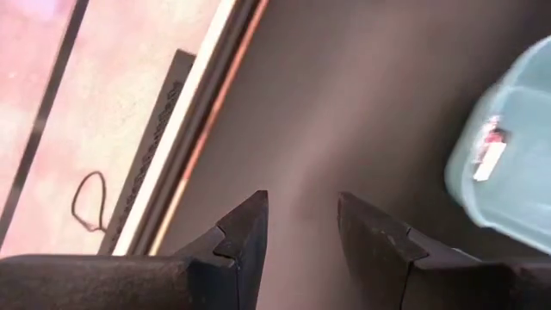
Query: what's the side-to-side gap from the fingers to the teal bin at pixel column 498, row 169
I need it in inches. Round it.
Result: right by 8 inches
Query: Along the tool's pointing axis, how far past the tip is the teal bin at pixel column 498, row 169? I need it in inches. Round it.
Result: 6 inches
